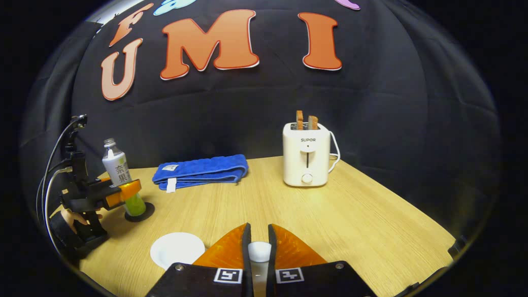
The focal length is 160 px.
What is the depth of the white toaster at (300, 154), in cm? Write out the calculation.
Actual size: about 12.4 cm
Opposite edges: (283, 154), (329, 154)
Size in pixels = 329 - 283 = 46 px
Depth = focal length * actual size / size in pixels = 160 * 12.4 / 46 = 43.1 cm
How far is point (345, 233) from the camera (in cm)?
23.5
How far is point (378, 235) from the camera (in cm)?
20.0
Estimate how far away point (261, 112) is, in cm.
61.6
